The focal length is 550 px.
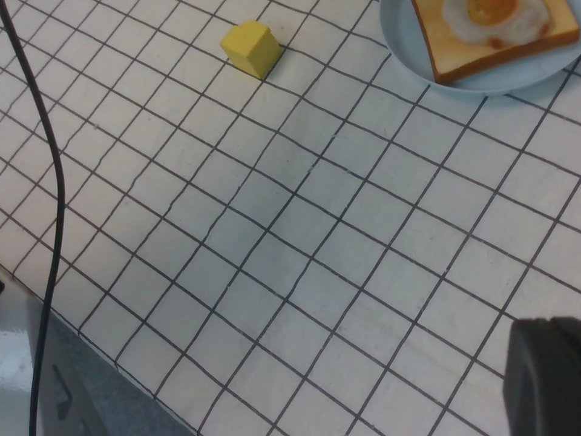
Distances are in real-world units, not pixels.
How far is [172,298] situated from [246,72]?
0.737 ft

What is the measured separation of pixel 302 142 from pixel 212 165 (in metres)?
0.086

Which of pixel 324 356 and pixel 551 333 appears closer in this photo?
pixel 551 333

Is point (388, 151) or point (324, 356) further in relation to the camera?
point (388, 151)

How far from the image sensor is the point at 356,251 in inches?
17.08

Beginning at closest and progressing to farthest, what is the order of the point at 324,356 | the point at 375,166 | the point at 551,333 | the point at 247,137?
the point at 551,333 → the point at 324,356 → the point at 375,166 → the point at 247,137

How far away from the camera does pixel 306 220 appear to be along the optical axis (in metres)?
0.457

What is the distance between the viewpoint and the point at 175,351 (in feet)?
1.479

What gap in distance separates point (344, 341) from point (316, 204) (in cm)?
11.7

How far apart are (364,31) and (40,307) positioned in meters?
0.387

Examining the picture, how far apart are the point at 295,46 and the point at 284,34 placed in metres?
0.020

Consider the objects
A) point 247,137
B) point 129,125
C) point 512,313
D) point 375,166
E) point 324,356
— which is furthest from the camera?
point 129,125

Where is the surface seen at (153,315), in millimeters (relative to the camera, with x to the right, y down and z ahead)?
(-115, 82, 469)

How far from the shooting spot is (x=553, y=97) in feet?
1.408

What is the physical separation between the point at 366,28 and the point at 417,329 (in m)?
0.282

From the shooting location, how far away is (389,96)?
0.476m

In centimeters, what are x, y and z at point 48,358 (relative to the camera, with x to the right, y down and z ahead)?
(-22.0, 12.9, 51.7)

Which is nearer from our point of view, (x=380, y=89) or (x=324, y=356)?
(x=324, y=356)

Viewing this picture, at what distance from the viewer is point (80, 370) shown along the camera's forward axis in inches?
22.57

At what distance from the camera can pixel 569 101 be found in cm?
42.4

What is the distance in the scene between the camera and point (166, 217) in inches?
19.73

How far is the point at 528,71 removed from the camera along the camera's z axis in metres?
0.440

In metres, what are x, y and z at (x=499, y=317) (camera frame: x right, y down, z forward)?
(0.149, 0.071, 0.383)
